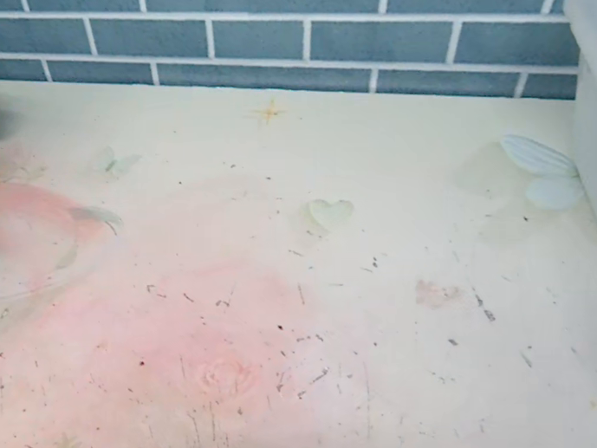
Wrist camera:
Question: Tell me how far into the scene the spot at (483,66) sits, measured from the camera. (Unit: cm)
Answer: 59.8 centimetres

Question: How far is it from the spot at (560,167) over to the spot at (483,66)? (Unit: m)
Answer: 0.131 metres

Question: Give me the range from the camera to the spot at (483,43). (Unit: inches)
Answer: 23.1 inches

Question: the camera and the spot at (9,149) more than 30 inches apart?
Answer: No

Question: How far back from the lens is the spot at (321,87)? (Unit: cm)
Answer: 62.5 centimetres

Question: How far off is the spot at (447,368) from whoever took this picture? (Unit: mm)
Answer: 374 millimetres

